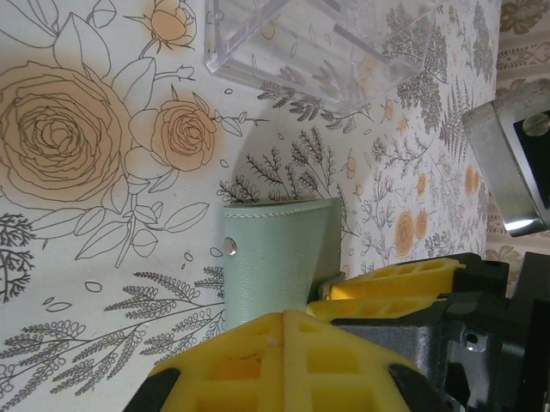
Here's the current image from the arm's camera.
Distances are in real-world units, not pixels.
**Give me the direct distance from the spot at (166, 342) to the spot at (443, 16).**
37.7 centimetres

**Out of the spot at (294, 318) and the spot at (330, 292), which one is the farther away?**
the spot at (330, 292)

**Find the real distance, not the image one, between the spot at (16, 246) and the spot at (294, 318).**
7.7 centimetres

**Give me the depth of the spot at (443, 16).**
32.9 centimetres

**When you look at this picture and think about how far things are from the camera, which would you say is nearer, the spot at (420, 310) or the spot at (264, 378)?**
the spot at (264, 378)

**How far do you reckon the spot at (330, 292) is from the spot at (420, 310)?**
6.4 centimetres

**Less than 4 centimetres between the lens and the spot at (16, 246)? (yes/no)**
no

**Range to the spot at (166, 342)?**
12.4 centimetres

